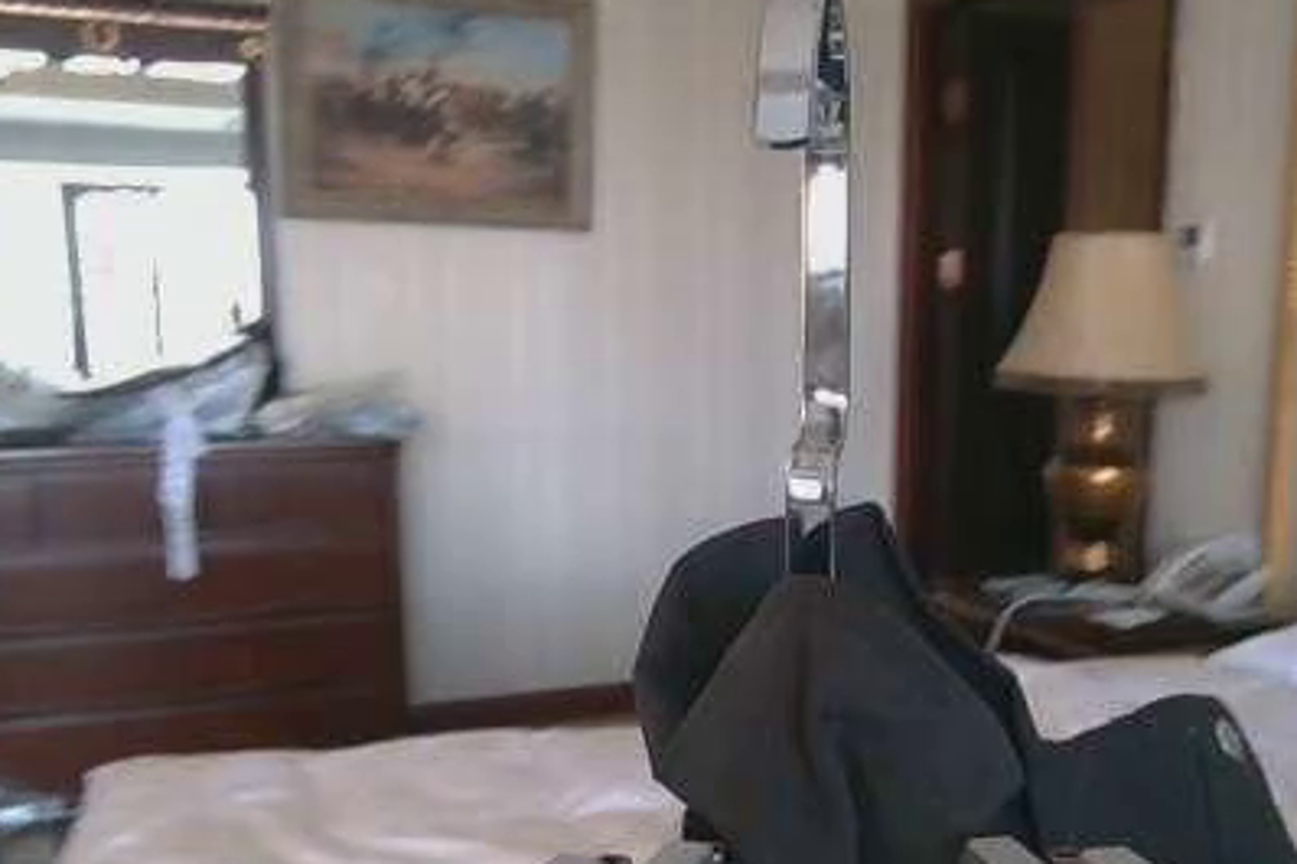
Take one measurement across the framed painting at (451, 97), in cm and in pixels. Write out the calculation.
Actual size ≈ 81.1 cm
Edges: (280, 91), (593, 103)
Size in pixels = √((593 − 280)² + (103 − 91)²) = 313 px
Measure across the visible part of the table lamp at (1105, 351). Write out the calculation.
Actual size ≈ 66.4 cm
Edges: (1050, 528), (1144, 232)
Size in pixels = √((1144 − 1050)² + (528 − 232)²) = 311 px
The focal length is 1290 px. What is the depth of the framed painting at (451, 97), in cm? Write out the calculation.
Depth = focal length × actual size / size in pixels = 1290 × 81.1 / 313 = 334.2 cm
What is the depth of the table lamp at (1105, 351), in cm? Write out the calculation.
Depth = focal length × actual size / size in pixels = 1290 × 66.4 / 311 = 275.4 cm
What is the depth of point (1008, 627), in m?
2.492
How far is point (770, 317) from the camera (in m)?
3.841
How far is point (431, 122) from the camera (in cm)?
335.8
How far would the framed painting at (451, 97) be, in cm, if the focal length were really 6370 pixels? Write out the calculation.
Depth = focal length × actual size / size in pixels = 6370 × 81.1 / 313 = 1650.5 cm
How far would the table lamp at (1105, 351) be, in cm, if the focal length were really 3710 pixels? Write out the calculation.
Depth = focal length × actual size / size in pixels = 3710 × 66.4 / 311 = 792.1 cm
